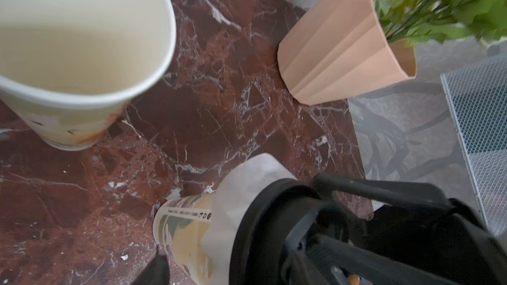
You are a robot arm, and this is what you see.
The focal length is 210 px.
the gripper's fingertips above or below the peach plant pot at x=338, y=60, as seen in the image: Below.
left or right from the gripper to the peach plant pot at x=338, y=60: Right.
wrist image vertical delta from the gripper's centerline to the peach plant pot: 5.3 cm up.
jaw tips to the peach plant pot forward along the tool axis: 29.5 cm.
